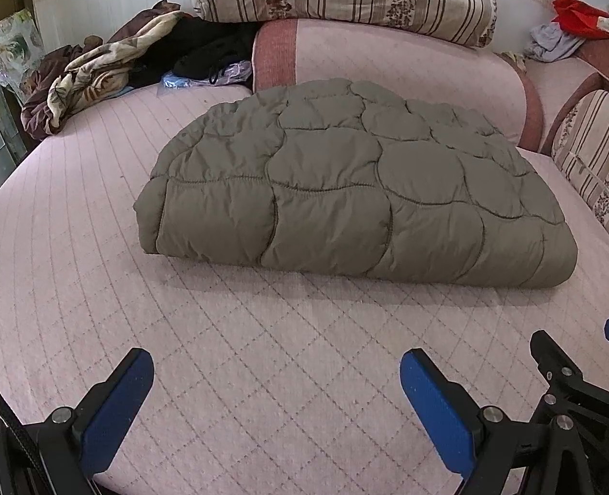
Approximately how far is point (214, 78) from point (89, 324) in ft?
2.11

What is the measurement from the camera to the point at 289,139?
0.28 meters

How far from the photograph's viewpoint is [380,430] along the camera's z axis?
197mm

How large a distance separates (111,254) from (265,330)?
19.9 cm

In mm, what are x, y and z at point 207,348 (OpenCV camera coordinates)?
(-82, 86, 233)

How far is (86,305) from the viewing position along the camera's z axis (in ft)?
0.78

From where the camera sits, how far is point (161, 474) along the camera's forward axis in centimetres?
15.6

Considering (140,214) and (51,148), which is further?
(51,148)

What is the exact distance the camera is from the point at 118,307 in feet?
0.80

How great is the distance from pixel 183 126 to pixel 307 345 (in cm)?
47.1

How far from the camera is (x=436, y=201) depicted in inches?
9.82

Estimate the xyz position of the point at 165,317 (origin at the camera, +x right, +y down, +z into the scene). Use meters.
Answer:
(-0.127, 0.064, 0.246)

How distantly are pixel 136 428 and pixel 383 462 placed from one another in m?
0.20

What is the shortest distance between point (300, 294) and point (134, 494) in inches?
9.43

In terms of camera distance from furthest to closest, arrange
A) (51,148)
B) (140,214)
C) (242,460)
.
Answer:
(51,148), (140,214), (242,460)

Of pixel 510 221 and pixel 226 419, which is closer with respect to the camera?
pixel 226 419

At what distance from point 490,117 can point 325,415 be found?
2.570 ft

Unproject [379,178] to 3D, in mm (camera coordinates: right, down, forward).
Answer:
(67, -61, 253)

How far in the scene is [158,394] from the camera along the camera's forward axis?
19.8cm

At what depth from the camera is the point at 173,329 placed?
0.786ft

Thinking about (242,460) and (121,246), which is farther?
(121,246)

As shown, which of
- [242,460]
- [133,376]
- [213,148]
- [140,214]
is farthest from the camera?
[213,148]

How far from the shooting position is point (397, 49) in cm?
56.3
